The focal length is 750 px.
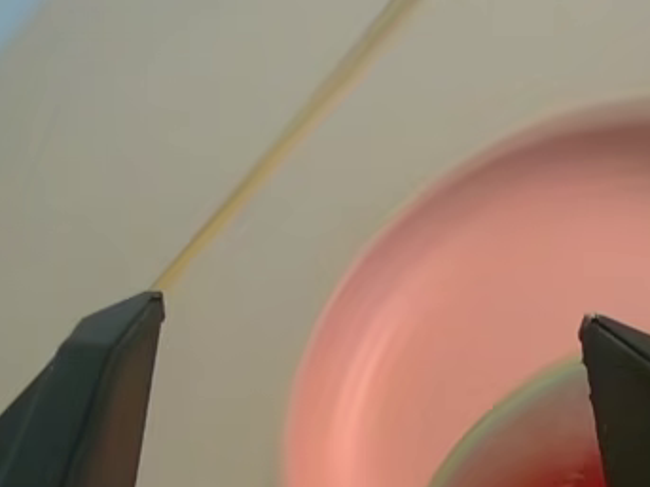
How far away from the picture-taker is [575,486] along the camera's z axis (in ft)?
0.604

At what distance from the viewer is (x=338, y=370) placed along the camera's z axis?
25.1cm

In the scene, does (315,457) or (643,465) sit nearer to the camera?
(643,465)

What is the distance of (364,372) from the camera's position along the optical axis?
0.250 metres

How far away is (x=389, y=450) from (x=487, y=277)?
0.063 metres

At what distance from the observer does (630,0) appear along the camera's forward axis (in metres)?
0.273

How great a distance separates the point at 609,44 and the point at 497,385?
13.1cm

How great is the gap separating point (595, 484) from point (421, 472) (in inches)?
2.23

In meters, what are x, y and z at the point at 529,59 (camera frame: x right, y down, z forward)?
(0.078, -0.069, 0.290)

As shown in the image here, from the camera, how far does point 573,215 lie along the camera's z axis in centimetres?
23.3

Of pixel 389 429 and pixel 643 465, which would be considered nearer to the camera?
pixel 643 465

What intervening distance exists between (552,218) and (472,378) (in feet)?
0.183

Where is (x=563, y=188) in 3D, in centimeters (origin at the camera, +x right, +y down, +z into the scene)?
(7.5, -1.7, 23.8)

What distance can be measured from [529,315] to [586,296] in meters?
0.017

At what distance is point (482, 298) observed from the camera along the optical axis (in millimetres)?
237

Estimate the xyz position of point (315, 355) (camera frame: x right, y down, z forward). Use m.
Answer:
(-0.003, 0.038, 0.255)

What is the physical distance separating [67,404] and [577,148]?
0.194 m

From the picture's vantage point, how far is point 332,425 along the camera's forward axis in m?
0.244

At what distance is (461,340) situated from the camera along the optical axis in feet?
0.773

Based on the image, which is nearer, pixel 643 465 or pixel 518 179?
pixel 643 465

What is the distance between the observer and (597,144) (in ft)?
0.779
